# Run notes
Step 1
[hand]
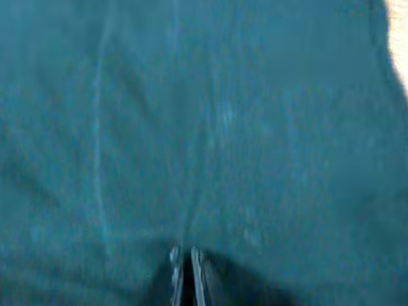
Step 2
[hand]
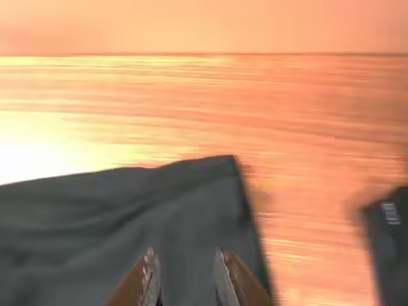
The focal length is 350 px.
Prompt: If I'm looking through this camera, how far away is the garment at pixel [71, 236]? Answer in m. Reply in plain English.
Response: The range from the camera to the garment at pixel [71, 236] is 0.362 m.

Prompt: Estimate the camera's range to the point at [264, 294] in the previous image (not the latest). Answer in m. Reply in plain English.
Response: The distance between the lens and the point at [264, 294] in the previous image (not the latest) is 0.097 m.

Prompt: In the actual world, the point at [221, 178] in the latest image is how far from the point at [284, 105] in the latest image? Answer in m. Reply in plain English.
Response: The straight-line distance between the point at [221, 178] in the latest image and the point at [284, 105] in the latest image is 0.117 m.

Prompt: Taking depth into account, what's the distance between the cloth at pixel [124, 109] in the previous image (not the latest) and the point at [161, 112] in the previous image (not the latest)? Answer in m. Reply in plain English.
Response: The distance from the cloth at pixel [124, 109] in the previous image (not the latest) to the point at [161, 112] in the previous image (not the latest) is 0.012 m.

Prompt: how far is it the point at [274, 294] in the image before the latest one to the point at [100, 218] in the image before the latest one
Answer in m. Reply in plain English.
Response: The straight-line distance between the point at [274, 294] in the image before the latest one and the point at [100, 218] in the image before the latest one is 0.054 m.

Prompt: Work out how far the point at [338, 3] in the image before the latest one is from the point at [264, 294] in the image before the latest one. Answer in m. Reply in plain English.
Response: The actual distance between the point at [338, 3] in the image before the latest one and the point at [264, 294] in the image before the latest one is close to 0.094 m.

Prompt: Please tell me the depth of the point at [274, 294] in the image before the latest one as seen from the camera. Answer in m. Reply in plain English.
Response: The point at [274, 294] in the image before the latest one has a depth from the camera of 0.097 m.

